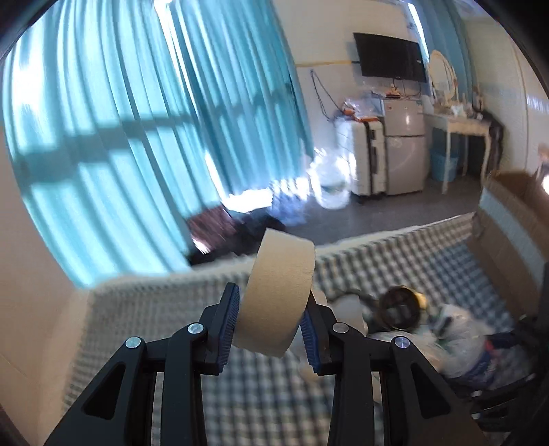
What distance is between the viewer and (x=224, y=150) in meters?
1.79

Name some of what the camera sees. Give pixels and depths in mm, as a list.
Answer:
- checked cloth (395, 254): 292 mm

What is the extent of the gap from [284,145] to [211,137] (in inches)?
25.67

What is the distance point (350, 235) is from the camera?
128.0cm

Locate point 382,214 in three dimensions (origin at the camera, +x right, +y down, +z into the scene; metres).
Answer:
(0.843, -0.156, 1.376)

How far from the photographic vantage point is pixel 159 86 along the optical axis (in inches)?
40.83

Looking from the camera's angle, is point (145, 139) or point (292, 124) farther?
point (292, 124)

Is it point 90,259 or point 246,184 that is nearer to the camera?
point 90,259

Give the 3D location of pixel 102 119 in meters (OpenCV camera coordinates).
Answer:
(-0.688, -0.487, 0.588)

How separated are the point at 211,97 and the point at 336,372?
197.9cm

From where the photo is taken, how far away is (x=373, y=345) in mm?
68

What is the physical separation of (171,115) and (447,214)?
215.7cm

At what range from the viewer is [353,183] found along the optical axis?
1506 millimetres

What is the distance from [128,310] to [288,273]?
0.38 metres

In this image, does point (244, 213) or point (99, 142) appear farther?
point (244, 213)

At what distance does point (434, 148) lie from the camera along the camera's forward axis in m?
1.46

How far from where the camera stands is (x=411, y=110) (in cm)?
110.2

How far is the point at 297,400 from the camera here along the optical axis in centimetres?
17.7
